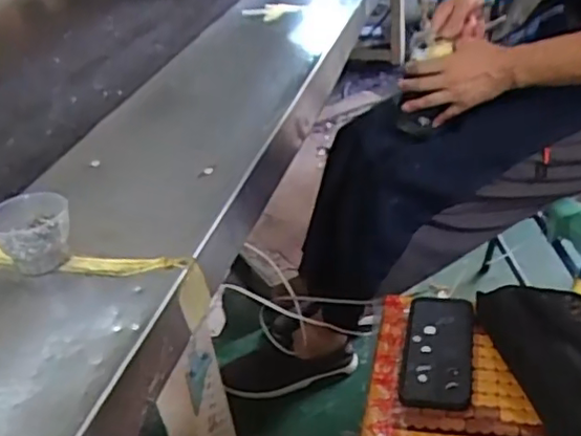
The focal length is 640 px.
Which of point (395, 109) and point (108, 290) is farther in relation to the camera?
point (395, 109)

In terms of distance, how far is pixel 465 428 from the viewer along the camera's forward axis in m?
0.66

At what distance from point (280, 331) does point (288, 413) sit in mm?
163

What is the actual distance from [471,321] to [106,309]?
17.84 inches

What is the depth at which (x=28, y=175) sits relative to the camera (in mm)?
793

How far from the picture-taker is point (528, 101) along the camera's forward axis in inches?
38.09

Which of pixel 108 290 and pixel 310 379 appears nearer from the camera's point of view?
pixel 108 290

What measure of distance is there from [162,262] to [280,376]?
0.84m

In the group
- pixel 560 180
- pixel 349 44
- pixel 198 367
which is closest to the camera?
pixel 198 367

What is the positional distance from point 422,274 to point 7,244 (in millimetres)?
763

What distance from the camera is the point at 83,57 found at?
114.6 centimetres

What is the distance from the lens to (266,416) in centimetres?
127.6

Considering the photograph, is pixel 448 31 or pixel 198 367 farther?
pixel 448 31

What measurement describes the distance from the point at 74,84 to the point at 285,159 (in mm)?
388

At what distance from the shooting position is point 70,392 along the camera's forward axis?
447 mm

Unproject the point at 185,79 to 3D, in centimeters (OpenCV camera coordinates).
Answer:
(-14.0, -18.6, 87.3)

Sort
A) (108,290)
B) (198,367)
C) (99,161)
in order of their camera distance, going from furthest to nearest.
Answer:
1. (198,367)
2. (99,161)
3. (108,290)

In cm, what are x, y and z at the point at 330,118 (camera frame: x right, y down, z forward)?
(14.2, -34.3, 220.8)

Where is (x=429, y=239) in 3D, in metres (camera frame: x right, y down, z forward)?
(0.238, 0.037, 1.076)

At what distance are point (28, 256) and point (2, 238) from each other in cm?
2.4

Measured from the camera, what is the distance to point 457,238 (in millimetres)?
1091

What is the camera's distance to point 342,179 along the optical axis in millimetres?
1061

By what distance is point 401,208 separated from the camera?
1028 mm
